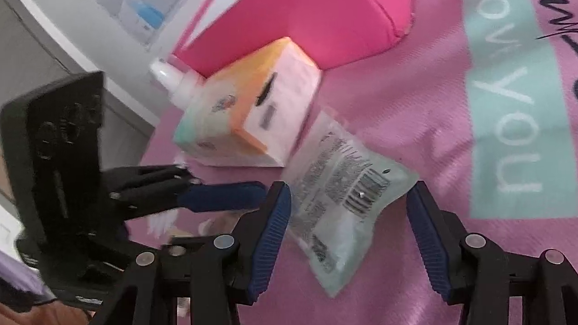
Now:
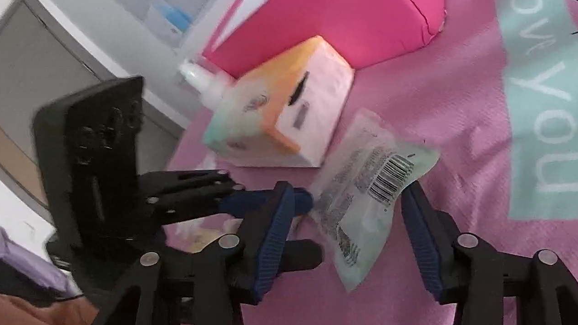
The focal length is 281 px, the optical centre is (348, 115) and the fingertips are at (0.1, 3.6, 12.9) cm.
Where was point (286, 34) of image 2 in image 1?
[256, 34]
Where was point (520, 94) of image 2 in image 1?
[483, 97]
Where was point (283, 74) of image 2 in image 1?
[251, 75]
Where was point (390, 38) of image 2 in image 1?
[356, 40]
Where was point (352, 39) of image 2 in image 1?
[319, 41]
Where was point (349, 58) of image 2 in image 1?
[316, 59]
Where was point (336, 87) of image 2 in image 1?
[302, 87]
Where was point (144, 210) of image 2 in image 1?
[105, 205]
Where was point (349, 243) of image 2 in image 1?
[325, 250]
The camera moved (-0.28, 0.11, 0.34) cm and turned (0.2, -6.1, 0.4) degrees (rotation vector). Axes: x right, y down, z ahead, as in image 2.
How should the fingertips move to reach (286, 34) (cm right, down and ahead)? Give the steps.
In image 1: (256, 34)
Lens distortion: small
Without the rotation = (256, 34) rotated by (-0.2, 6.1, -0.4) degrees = (288, 38)
Disparity in y = 38 - 34 = 4 px, too small to triangulate
Depth ≈ 21.5 cm
Right of the camera ≈ -5.0 cm
Down from the camera ≈ -6.5 cm
Offset = (right, down, depth) - fingertips = (-5.0, -6.5, 21.5) - (0.1, 3.6, 12.9) = (-5.1, -10.1, 8.6) cm
Would closing now pinch that exact spot? no
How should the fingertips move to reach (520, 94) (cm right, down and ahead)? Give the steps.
In image 1: (483, 97)
Lens distortion: too large to triangulate
Depth ≈ 11.1 cm
Right of the camera ≈ 7.9 cm
Down from the camera ≈ -1.0 cm
Offset = (right, down, depth) - fingertips = (7.9, -1.0, 11.1) - (0.1, 3.6, 12.9) = (7.8, -4.6, -1.8) cm
Would closing now pinch that exact spot? no
